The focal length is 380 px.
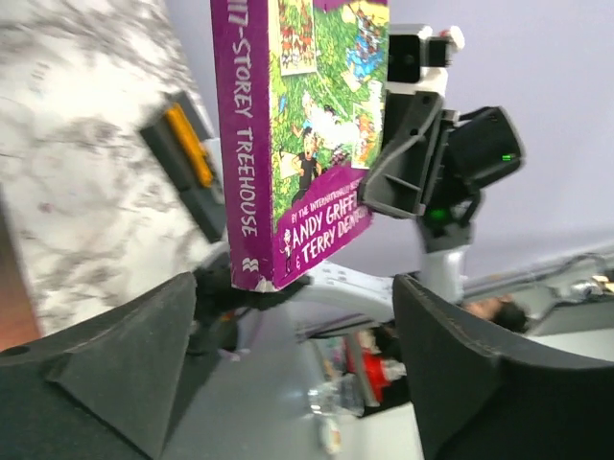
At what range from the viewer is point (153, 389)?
109 mm

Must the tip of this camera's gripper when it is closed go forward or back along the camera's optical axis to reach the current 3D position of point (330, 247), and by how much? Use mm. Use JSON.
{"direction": "forward", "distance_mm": 68}

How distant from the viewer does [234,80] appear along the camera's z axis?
14.7 cm

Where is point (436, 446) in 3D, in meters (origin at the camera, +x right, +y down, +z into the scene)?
(0.033, 0.056, 0.098)

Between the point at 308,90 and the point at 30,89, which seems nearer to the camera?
the point at 308,90

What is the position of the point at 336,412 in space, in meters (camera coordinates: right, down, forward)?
(0.060, 0.413, 0.868)

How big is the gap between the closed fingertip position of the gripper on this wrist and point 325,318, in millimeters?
751

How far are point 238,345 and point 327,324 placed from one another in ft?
1.029

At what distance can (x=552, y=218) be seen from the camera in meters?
0.756

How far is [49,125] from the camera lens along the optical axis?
14.23 inches

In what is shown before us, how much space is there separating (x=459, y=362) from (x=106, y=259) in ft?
1.267

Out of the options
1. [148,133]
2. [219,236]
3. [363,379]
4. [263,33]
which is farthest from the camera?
[363,379]

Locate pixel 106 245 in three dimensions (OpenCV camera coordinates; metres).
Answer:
(-0.213, 0.012, 0.391)

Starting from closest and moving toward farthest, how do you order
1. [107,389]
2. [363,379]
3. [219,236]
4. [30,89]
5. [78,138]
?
[107,389], [30,89], [78,138], [219,236], [363,379]

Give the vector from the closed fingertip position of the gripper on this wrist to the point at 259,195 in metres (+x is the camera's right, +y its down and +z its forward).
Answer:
(-0.015, -0.036, 0.012)

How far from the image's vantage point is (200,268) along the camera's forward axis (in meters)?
0.548

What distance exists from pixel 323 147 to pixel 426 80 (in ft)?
0.567

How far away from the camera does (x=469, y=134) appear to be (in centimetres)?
34.1

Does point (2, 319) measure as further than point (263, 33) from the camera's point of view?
Yes

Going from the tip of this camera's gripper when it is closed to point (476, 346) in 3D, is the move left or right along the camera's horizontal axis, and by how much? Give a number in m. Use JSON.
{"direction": "right", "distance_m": 0.041}

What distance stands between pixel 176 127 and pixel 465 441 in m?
0.546

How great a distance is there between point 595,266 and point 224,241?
2.253 ft

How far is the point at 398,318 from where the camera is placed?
0.456 ft

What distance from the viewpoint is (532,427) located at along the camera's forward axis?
0.193 ft

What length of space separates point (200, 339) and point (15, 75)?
342 mm

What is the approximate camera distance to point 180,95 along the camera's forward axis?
23.32 inches

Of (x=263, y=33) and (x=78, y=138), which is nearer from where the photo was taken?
(x=263, y=33)
